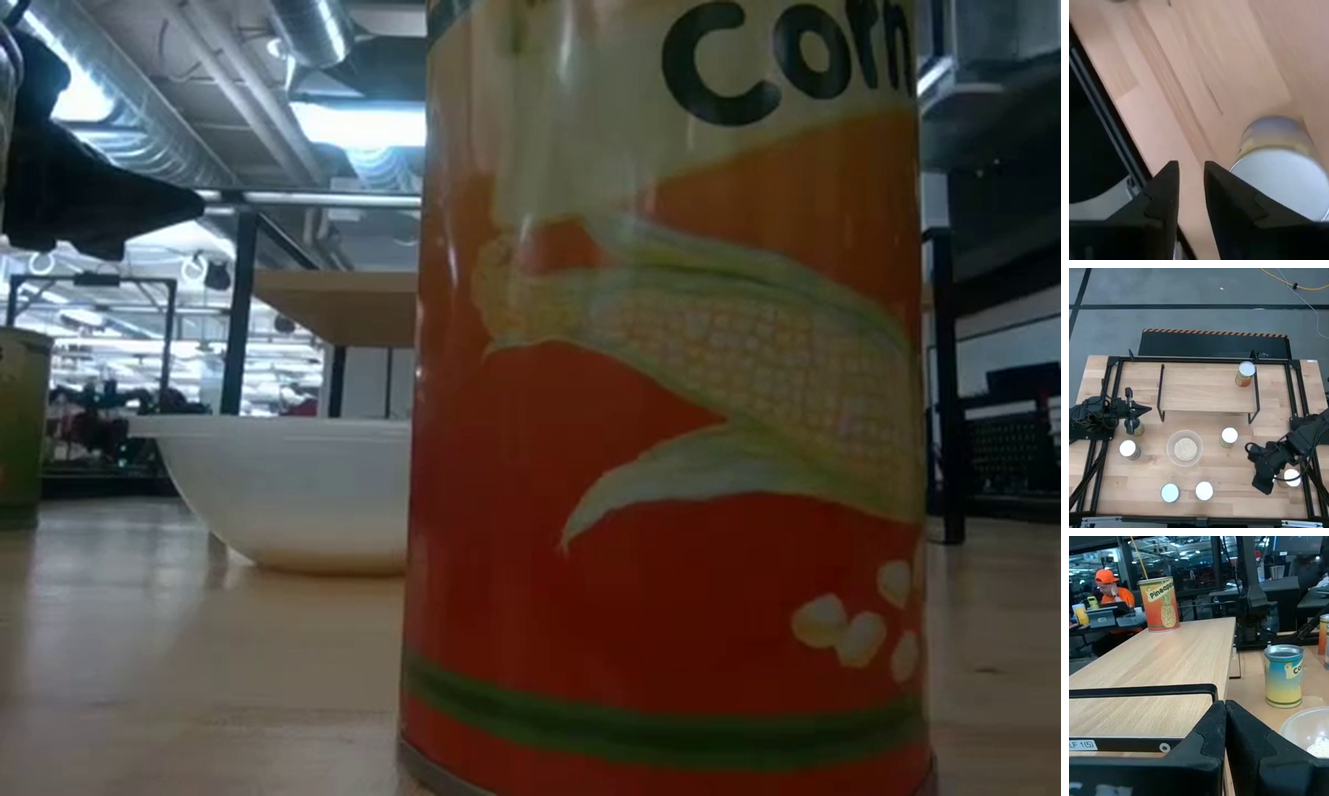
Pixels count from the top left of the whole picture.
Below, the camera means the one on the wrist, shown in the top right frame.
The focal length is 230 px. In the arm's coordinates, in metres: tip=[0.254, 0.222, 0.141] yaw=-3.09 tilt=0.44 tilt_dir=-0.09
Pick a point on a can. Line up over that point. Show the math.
Can: at (1287, 170)
Where the gripper would land: (1243, 109)
Gap right in the picture ≈ 0.042 m
Gap up in the picture ≈ -0.014 m
Picture right, in the arm's axes = (cos(yaw), sin(yaw)) = (cos(-3.09), sin(-3.09)) = (-0.999, -0.052)
Picture up, in the arm's axes = (-sin(yaw), cos(yaw)) = (0.052, -0.999)
Move = gap right · picture right + gap up · picture up = 0.042 · (-0.999, -0.052) + (-0.014) · (0.052, -0.999) = (-0.043, 0.012) m
New position = tip + move = (0.254, 0.222) + (-0.043, 0.012) = (0.211, 0.234) m
Distance to move = √((-0.043)² + 0.012²) = 0.045 m
Already lined up (within 0.02 m)? 0.045 ≥ 0.02, so no
